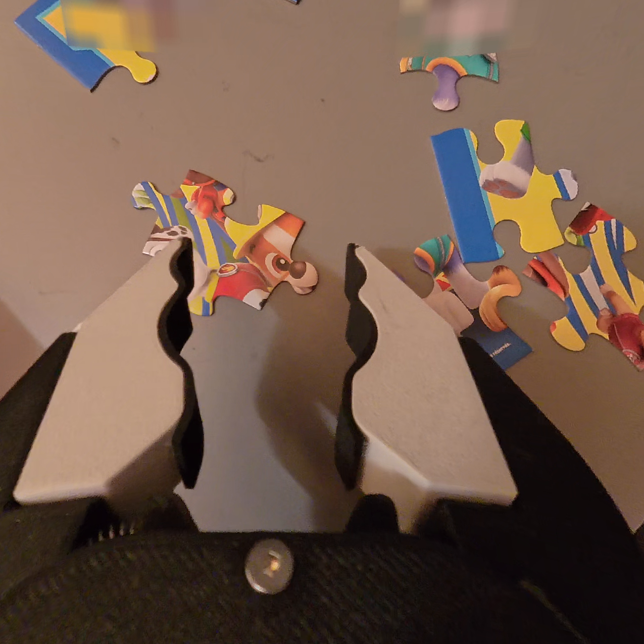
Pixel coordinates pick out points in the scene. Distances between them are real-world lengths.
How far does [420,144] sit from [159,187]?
0.120 m

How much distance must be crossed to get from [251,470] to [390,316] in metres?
0.098

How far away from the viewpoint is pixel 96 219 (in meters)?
0.169

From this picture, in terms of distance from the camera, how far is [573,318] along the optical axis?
7.11 inches

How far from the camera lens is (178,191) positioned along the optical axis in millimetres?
172

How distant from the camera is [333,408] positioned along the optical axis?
16.9 centimetres

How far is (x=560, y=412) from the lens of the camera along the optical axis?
177mm

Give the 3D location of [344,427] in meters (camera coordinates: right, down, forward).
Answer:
(0.007, 0.039, 0.159)

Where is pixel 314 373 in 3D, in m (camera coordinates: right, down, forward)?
(-0.004, 0.021, 0.170)

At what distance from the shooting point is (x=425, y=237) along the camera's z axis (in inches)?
7.08

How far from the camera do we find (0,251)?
0.164 m

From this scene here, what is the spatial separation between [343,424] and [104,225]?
0.133 metres

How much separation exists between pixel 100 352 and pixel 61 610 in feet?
0.160

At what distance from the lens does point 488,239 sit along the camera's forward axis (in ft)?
0.596

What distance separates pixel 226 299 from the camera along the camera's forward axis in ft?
0.558

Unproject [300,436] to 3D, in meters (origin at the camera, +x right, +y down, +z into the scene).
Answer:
(-0.010, 0.046, 0.167)

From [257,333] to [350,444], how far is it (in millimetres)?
56
